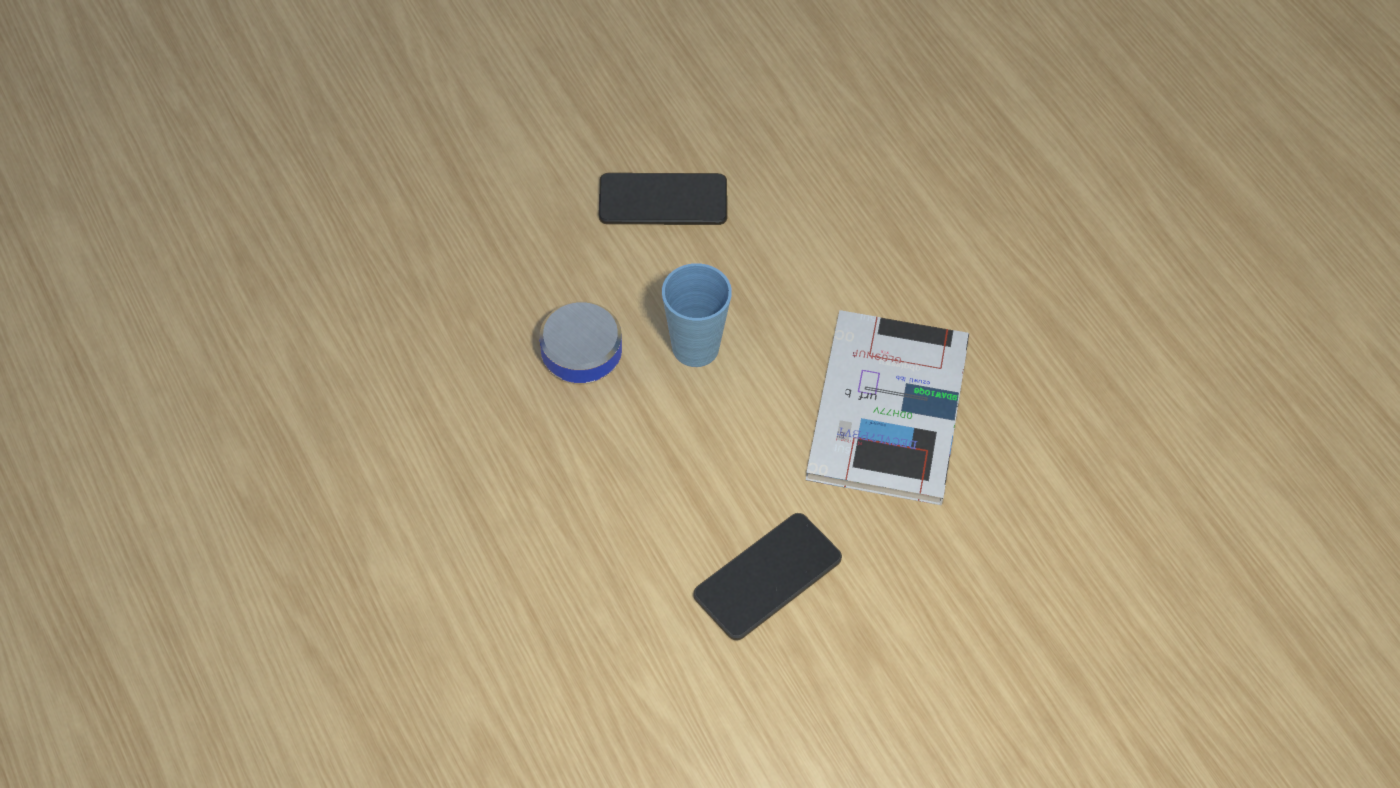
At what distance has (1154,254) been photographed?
81.86 inches

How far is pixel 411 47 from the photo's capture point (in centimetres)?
222.5

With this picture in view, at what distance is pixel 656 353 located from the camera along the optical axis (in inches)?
78.85

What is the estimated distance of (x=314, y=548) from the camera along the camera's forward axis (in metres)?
1.876

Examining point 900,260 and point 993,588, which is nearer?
point 993,588

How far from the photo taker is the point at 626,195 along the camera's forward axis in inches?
82.79

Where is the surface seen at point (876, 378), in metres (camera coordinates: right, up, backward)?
(0.182, 0.016, -1.971)

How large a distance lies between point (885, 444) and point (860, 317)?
156 millimetres

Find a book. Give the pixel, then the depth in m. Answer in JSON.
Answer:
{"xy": [888, 408], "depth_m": 1.952}

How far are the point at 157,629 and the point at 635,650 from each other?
18.03 inches

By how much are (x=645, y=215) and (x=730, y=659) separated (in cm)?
53.0

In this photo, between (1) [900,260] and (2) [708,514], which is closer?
(2) [708,514]

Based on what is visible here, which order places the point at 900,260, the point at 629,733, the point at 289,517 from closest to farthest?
the point at 629,733 → the point at 289,517 → the point at 900,260

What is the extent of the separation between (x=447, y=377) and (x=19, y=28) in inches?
28.24

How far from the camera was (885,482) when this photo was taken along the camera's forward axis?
6.251ft

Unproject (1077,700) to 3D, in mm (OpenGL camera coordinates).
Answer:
(356, -289, -1801)

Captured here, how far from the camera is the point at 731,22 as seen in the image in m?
2.252

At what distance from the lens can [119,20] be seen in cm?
224.2

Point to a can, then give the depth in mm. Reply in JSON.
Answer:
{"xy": [581, 342], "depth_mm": 1967}
